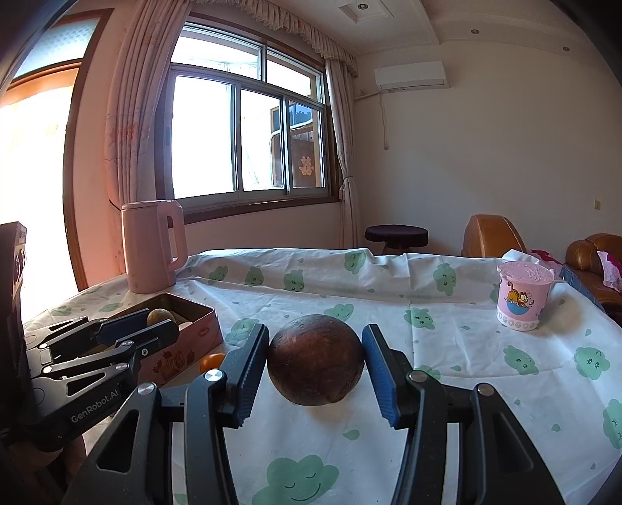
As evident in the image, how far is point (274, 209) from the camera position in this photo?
1.77m

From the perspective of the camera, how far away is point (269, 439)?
15.8 cm

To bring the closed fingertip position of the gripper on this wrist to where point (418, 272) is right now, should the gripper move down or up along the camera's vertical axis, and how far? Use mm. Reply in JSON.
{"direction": "up", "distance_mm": 27}

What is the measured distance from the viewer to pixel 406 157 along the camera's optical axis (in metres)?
2.19

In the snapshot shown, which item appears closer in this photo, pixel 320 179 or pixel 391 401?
pixel 391 401

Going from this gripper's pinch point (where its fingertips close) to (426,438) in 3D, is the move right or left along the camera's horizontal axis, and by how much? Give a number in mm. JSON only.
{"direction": "right", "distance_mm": 28}

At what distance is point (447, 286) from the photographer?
0.37 metres

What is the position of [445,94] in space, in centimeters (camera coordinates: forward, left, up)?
(169.0, -135.9, 178.2)

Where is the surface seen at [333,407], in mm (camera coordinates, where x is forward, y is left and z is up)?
(194, -18, -129)

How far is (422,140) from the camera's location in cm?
202.6

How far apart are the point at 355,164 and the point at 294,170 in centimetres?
86.5

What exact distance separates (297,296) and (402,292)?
0.620 ft

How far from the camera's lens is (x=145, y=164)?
0.90 metres

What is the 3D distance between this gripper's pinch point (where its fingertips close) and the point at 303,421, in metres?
0.11

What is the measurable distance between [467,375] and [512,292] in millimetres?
155

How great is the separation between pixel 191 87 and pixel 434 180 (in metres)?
2.29

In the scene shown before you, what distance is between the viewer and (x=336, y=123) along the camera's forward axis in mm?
2106

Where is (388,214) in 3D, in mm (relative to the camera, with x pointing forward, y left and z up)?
(2479, -822, 586)

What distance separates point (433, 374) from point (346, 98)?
2.71 m

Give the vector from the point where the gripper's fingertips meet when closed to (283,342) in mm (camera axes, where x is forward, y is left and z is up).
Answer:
(-21, 15, 1)

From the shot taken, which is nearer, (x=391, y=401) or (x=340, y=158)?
(x=391, y=401)

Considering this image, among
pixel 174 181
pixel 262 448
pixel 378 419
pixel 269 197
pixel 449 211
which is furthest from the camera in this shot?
pixel 449 211

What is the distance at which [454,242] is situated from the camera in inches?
84.02

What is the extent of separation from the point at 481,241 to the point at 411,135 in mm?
1616

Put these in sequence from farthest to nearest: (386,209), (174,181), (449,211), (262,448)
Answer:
1. (386,209)
2. (449,211)
3. (174,181)
4. (262,448)

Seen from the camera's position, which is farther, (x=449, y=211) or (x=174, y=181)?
(x=449, y=211)

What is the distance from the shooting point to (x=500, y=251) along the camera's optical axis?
0.94m
